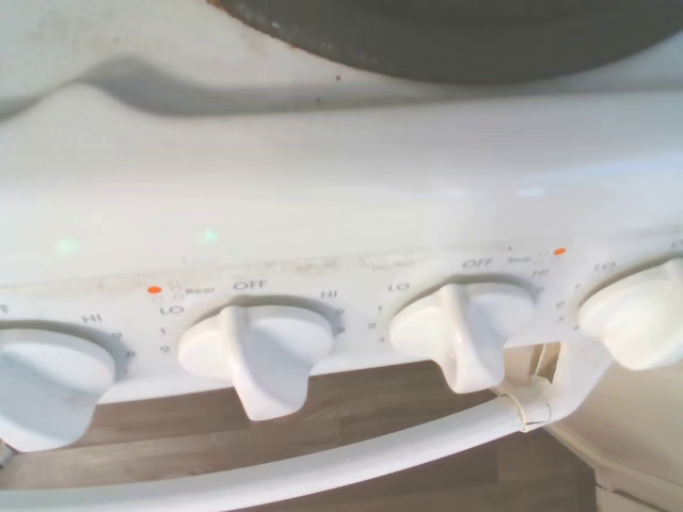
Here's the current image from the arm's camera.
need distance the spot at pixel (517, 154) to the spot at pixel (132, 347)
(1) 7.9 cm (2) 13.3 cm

2

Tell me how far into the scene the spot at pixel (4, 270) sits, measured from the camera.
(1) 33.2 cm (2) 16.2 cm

2

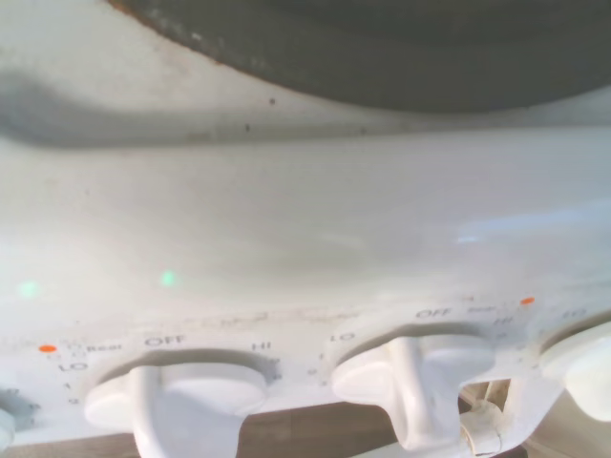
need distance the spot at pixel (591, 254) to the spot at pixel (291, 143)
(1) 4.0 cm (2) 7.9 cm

2

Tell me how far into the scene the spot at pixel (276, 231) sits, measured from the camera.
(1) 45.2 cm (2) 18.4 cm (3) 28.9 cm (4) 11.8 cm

4

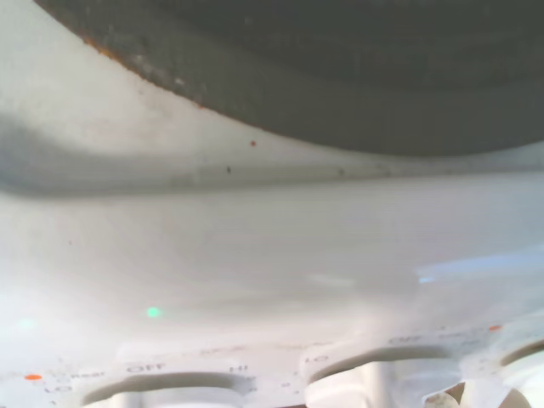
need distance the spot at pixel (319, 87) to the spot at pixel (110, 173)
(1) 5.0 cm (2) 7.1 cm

1

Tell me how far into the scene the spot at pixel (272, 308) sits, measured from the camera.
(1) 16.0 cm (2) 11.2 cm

2

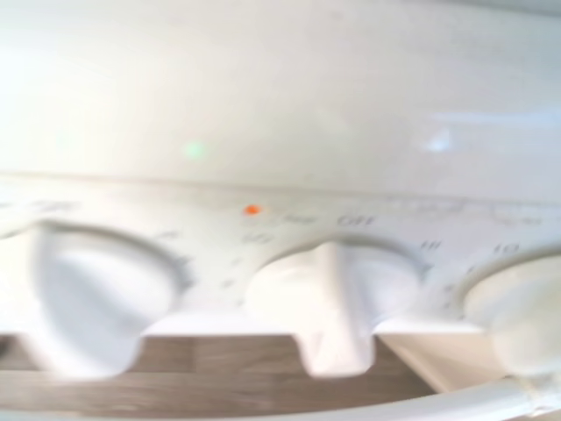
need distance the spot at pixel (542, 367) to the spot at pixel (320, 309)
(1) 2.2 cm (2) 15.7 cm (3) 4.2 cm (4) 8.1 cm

4

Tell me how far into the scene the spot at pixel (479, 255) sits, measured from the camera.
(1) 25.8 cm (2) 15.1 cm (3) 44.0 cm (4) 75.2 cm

2

